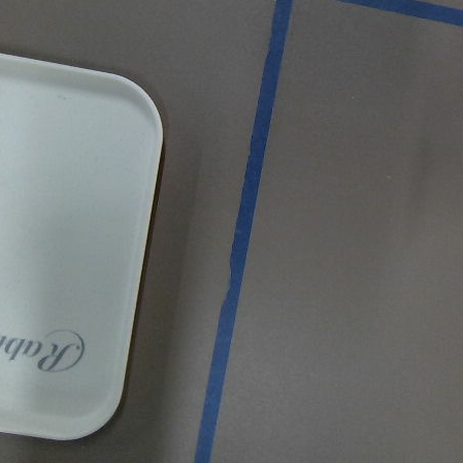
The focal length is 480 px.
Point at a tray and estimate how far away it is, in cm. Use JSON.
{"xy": [68, 137], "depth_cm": 29.0}
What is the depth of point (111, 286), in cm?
29.6
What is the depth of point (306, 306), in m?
0.31
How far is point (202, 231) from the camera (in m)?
0.30
